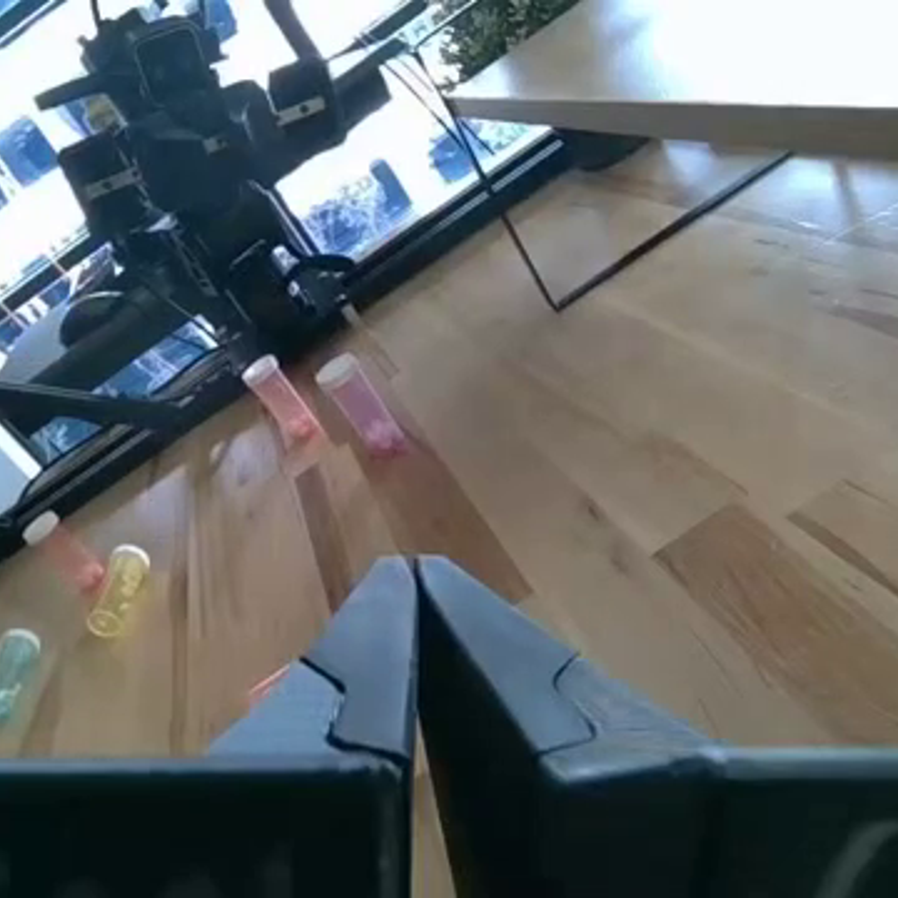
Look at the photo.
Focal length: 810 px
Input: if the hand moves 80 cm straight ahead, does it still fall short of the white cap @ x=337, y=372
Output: no
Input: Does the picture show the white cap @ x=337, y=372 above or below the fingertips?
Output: above
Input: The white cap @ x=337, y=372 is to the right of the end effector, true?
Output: no
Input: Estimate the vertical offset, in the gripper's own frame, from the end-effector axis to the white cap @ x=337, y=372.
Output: 8.6 cm down
